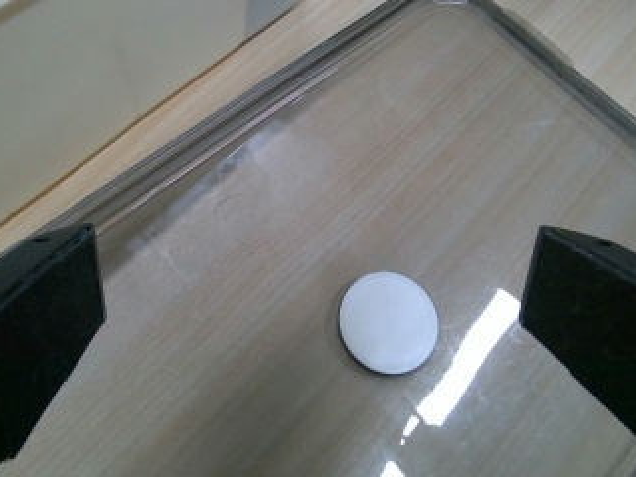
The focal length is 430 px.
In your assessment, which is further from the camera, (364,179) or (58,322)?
(364,179)

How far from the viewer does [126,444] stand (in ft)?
0.430

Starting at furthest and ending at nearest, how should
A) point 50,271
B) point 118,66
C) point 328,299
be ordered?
point 328,299 → point 118,66 → point 50,271

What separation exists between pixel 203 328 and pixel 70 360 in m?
0.076

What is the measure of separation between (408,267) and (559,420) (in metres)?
0.074

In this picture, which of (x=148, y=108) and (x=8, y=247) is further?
(x=148, y=108)

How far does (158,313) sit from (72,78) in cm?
7.9

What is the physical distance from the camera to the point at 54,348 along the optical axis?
0.067 meters

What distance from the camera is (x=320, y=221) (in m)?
0.167

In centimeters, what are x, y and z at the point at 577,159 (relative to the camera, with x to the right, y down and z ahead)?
(11.2, -3.4, 19.7)

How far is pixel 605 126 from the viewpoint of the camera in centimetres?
20.6

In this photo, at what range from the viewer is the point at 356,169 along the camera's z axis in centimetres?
17.7

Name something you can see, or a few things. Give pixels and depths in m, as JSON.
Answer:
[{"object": "tray", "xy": [557, 90], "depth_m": 0.208}, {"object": "small white disc", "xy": [388, 322], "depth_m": 0.153}]

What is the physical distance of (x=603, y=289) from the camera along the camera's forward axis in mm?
74

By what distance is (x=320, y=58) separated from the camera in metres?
0.191

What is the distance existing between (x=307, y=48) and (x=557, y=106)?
117mm

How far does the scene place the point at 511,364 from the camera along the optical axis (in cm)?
16.1

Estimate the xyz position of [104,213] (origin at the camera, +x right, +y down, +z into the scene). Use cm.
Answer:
(-7.9, -0.9, 15.3)
